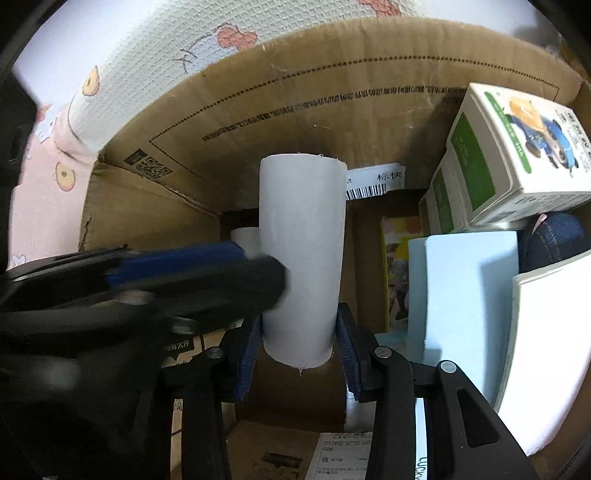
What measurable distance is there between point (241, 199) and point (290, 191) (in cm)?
14.1

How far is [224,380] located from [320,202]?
7.4 cm

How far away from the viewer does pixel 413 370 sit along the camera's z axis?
0.064 meters

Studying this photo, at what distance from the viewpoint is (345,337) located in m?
0.089

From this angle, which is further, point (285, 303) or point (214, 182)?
point (214, 182)

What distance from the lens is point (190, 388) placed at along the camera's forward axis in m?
0.054

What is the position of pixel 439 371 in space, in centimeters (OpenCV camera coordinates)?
(5.0, 4.3, 5.8)

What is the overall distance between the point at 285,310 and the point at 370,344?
38 millimetres

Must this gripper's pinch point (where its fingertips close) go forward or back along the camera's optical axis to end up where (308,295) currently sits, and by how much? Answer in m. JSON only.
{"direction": "back", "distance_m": 0.037}

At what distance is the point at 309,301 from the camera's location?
93mm

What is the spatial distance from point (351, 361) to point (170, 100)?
14.3cm

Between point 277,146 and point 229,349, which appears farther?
point 277,146

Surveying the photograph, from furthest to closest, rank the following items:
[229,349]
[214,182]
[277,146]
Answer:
[214,182] > [277,146] > [229,349]

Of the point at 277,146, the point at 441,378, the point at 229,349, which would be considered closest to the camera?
the point at 441,378

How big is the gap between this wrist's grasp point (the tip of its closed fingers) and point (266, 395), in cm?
19.3

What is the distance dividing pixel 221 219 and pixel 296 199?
186 millimetres

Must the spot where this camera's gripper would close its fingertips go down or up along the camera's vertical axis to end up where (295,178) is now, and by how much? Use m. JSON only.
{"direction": "up", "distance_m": 0.063}

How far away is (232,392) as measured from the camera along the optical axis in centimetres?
6.0

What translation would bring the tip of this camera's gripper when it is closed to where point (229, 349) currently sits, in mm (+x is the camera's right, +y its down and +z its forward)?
(-26, 3, -51)

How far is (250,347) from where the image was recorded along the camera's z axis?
86mm

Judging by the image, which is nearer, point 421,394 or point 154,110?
point 421,394

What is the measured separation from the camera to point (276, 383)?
0.240 metres

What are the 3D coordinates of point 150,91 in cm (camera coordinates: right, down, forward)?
(-22.0, -23.8, 23.2)

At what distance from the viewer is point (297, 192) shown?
0.085 meters

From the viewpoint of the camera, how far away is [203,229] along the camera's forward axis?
0.736 feet

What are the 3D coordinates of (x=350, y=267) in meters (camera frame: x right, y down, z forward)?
(0.055, 0.020, 0.220)
